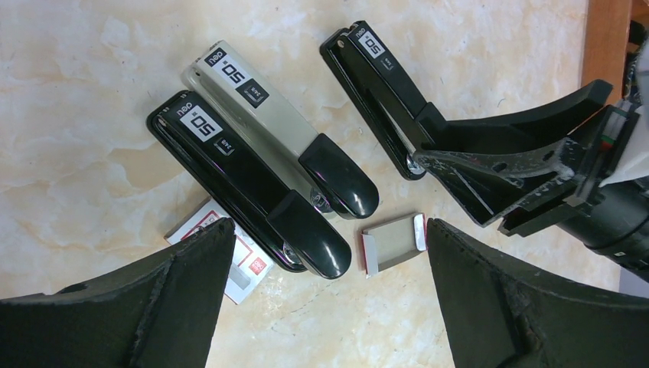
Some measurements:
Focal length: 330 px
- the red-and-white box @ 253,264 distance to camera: 24 cm.
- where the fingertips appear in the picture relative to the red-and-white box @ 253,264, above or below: Above.
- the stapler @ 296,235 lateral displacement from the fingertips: Left 2 cm.
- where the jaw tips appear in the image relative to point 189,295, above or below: Above.
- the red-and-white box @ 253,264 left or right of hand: Left.
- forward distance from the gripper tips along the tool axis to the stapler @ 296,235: 2 cm.
